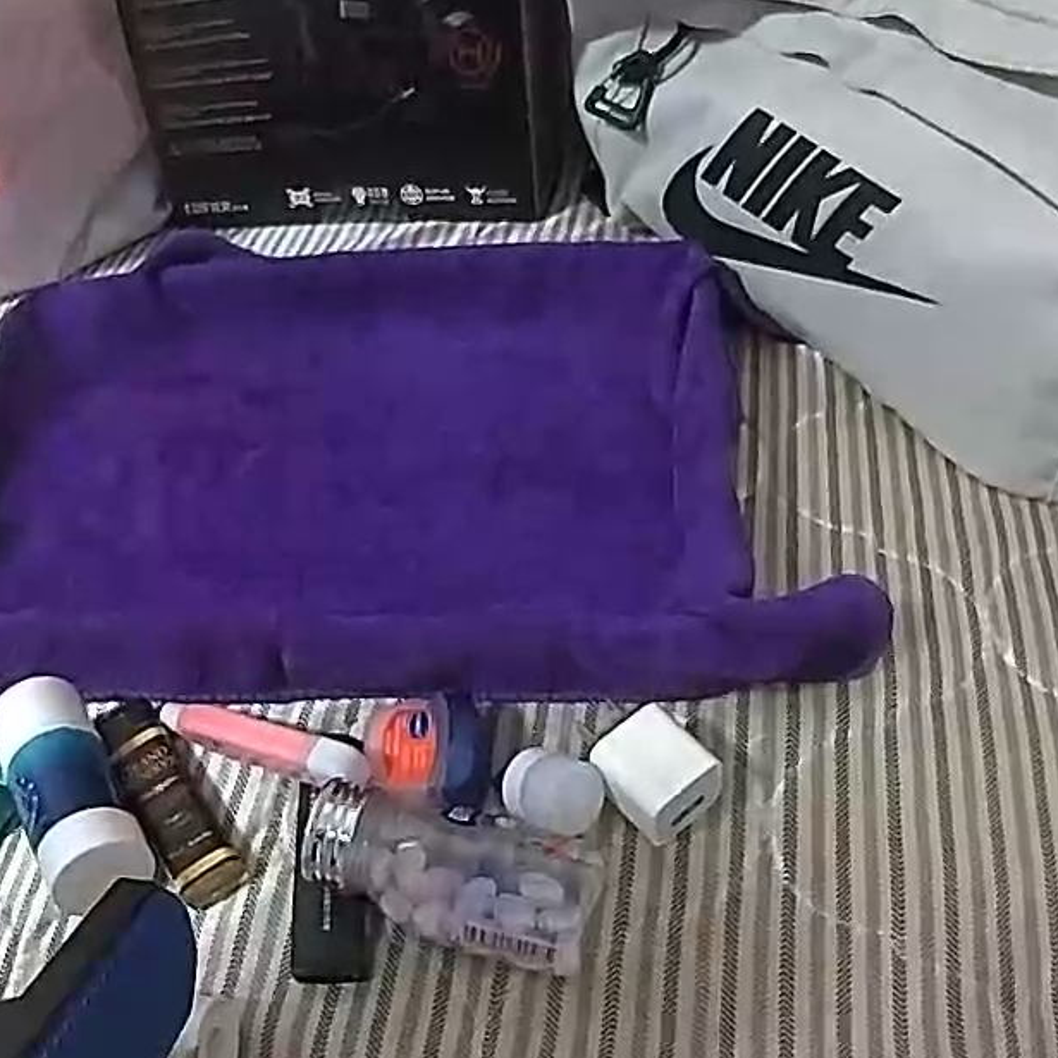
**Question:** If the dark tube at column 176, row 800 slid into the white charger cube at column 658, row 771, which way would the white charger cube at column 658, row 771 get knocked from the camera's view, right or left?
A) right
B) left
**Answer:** A

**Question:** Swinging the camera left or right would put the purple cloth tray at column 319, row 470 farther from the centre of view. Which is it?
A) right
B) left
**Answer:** A

